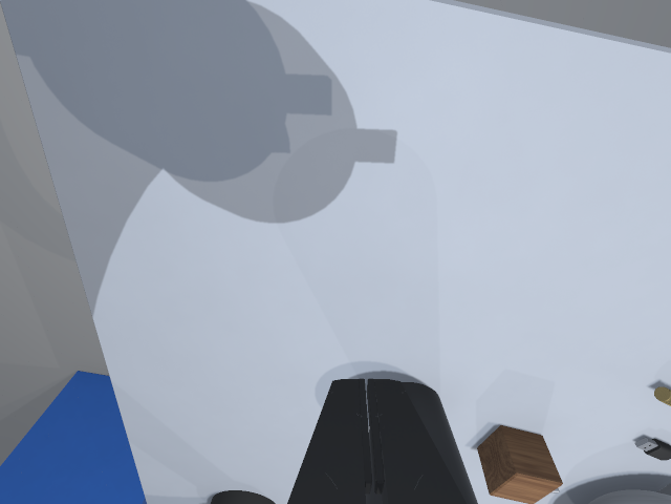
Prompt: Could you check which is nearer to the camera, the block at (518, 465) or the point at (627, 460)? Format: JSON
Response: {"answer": "block at (518, 465)"}

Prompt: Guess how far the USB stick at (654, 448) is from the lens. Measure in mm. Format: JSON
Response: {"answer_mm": 323}

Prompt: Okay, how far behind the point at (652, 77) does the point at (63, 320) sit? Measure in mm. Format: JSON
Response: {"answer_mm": 1341}

